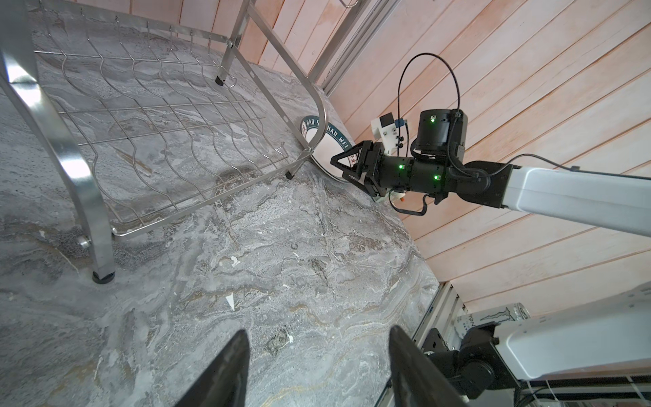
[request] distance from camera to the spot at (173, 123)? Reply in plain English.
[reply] Looks like 35 cm.
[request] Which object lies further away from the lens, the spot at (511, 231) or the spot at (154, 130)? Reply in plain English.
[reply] My answer is the spot at (511, 231).
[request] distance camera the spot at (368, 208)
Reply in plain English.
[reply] Around 60 cm.
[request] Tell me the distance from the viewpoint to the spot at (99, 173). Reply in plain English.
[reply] Approximately 26 cm.
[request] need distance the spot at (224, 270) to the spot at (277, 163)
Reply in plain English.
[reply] Just about 23 cm.
